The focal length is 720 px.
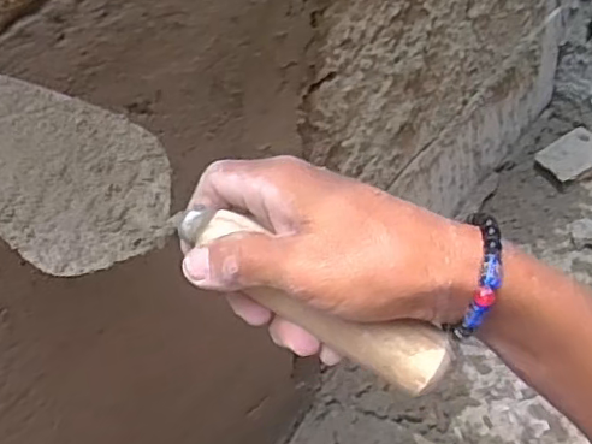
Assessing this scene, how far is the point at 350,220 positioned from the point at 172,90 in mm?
237

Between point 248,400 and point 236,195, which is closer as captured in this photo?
point 236,195

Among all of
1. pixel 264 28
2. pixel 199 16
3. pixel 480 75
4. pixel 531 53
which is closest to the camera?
pixel 199 16

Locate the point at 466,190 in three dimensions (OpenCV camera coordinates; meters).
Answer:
(0.243, -0.045, 1.015)

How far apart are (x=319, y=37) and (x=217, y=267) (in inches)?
13.67

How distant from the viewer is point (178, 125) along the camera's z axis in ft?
1.638

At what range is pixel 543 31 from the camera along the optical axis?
3.200 ft

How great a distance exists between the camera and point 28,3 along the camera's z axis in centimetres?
37.7

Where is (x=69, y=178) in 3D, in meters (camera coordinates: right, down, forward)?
(-0.113, -0.022, 0.361)

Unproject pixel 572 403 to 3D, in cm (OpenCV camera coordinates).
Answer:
(12.2, 8.0, 31.8)

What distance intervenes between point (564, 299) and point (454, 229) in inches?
2.12

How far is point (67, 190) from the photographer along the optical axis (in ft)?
1.176

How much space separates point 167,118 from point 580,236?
0.669 metres

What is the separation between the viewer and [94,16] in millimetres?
410

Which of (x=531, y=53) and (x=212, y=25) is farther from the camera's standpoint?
(x=531, y=53)

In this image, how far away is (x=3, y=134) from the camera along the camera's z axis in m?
0.359

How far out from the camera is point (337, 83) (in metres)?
0.646

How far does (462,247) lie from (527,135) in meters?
0.871

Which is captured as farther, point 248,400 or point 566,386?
point 248,400

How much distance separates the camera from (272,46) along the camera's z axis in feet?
1.789

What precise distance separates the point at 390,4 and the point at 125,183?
38.6cm

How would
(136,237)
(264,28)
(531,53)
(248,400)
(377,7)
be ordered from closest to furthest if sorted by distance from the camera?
(136,237) → (264,28) → (377,7) → (248,400) → (531,53)

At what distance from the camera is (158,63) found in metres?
0.465
